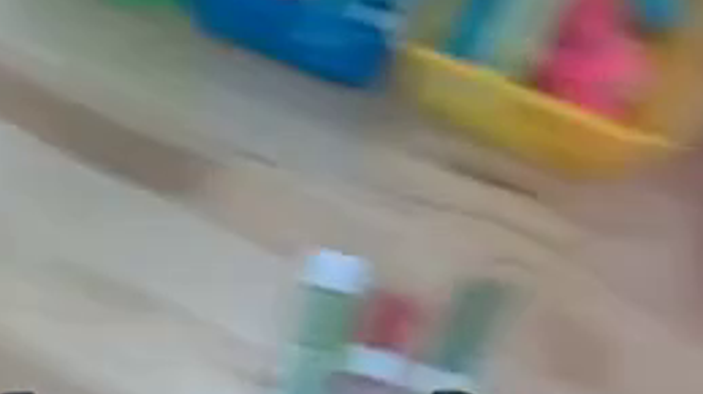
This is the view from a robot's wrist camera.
Depth estimate for the surface at 489,376, please. A rough figure will do.
38 centimeters
Measure how far the surface at 622,210 and the surface at 405,164 are from each other. A rough figure will do.
10 centimeters
please estimate depth for the surface at 9,31
A rough figure will do.
45 centimeters
